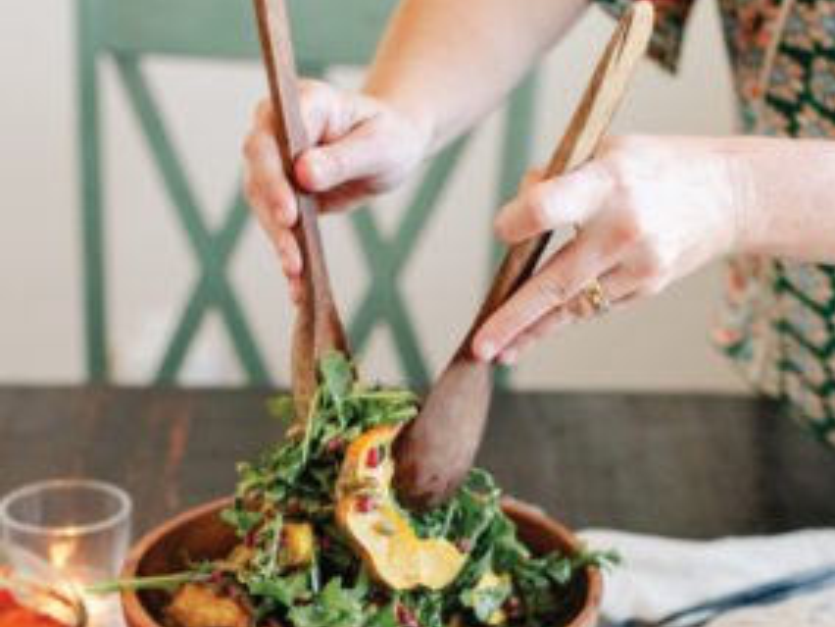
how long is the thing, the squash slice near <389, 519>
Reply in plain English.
That's around 0.08m.
